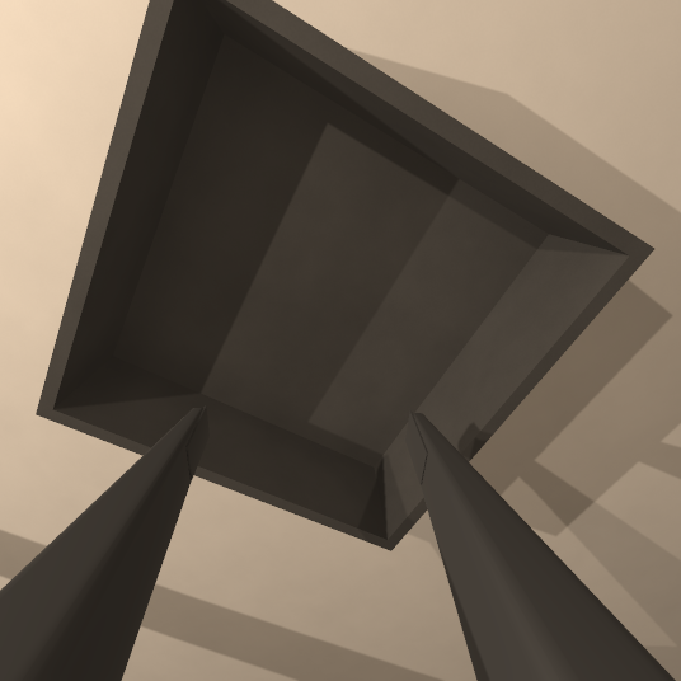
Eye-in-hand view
Approach-axis distance from fingertips to the bin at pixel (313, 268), please. (Unit: inches) Tell me briefly. Approximately 4.2 inches.
Before grasping the spot at pixel (146, 40), should you move the gripper right? Reply YES or NO. NO
Tell me how far the end effector's fingertips are from the spot at pixel (445, 350). (Unit: inches) Tell me briefly. 5.5 inches away.
Give the two-axis move, ignoring depth, that centers the gripper on the bin. (Unit: inches) Tell me briefly. Slide 0.1 inches to the right and 1.4 inches up.
how much further forward from the gripper tips to the spot at pixel (146, 40)
(Unit: inches) Tell me briefly. 1.8 inches or so.
Looking at the wrist feed, should the fingers be moved up or down to point at the spot at pixel (146, 40)? Tell me briefly. Shift up.
